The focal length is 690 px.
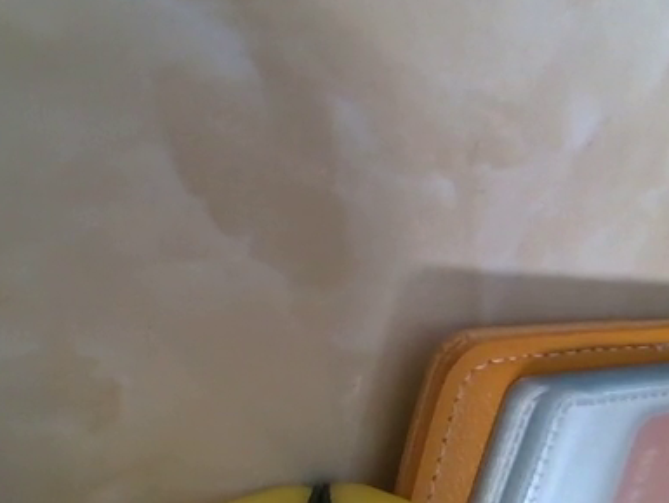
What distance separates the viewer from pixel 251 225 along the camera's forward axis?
72 mm

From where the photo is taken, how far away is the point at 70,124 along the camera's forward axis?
0.061 meters

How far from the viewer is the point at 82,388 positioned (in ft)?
0.230

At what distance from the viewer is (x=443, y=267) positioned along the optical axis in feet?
0.280

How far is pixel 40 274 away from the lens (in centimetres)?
6.4

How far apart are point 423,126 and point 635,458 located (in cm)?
5.9

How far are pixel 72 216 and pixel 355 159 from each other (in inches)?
1.17

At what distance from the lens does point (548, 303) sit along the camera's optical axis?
0.096 meters

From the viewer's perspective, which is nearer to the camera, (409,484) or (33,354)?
(33,354)

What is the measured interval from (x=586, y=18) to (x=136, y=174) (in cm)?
5.5

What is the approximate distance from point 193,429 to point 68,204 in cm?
3.0

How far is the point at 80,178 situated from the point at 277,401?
0.116ft

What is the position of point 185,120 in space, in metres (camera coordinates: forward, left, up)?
(0.065, 0.014, 0.012)

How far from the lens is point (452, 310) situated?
89 mm

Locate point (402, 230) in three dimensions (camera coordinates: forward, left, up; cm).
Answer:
(8.1, -0.8, 0.2)

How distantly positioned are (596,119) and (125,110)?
58 millimetres

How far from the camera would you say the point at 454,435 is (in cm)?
8.7

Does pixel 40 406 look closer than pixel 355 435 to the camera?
Yes

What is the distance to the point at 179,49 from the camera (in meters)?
0.062

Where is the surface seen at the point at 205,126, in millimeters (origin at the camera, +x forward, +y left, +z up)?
(66, 12, 12)
